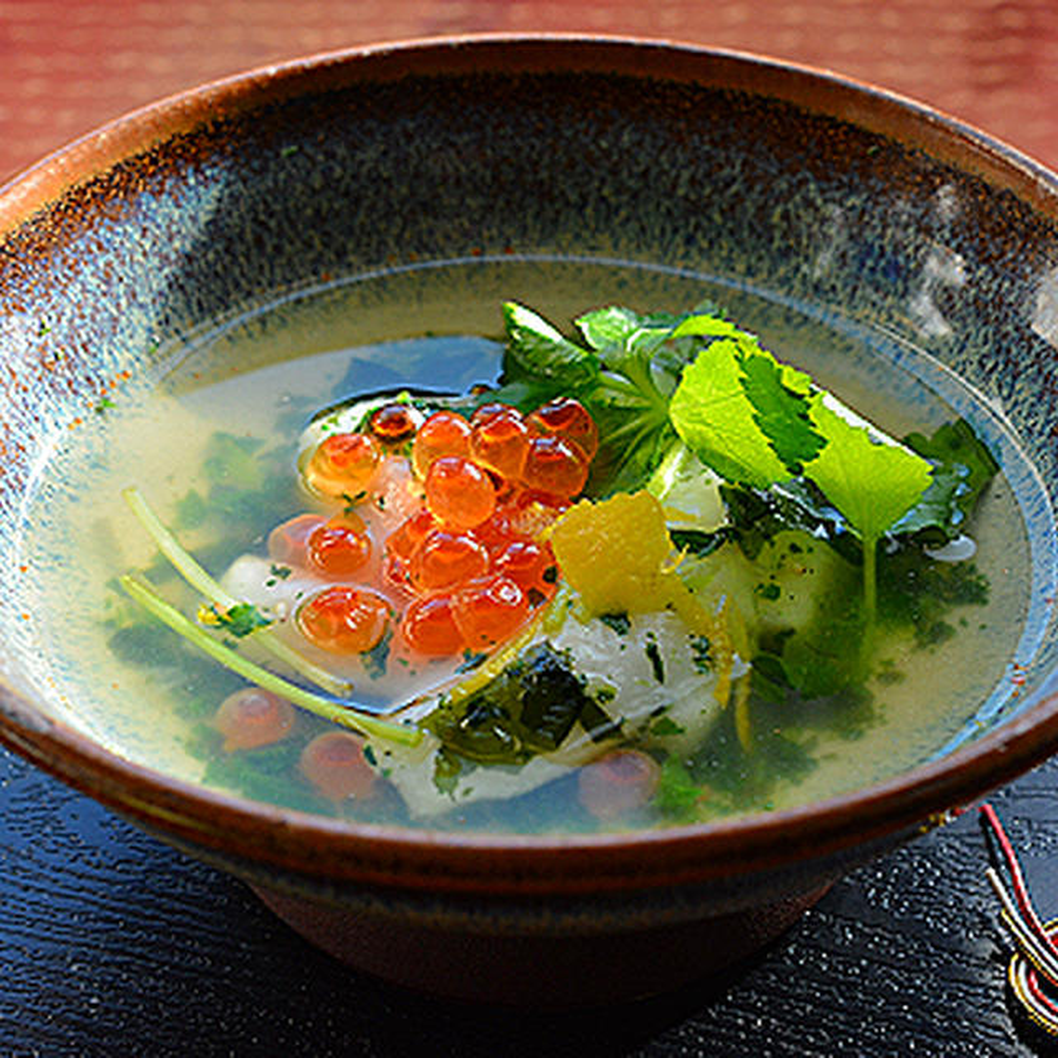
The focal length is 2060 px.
Query: How far away from the viewer does the serrated green leaf located at column 724, row 419 sit, in mm?
Result: roughly 180 millimeters
Query: how much farther is the chopped green herb flake located at column 235, row 619 compared to pixel column 476, row 857
Answer in mm.
Result: roughly 47 millimeters
Query: What's farther from the viewpoint: the orange roe cluster located at column 438, row 524 or pixel column 574, row 898?
Result: the orange roe cluster located at column 438, row 524
Query: Distance from the chopped green herb flake located at column 235, row 619 to pixel column 476, row 857, in mm?
Result: roughly 54 millimeters
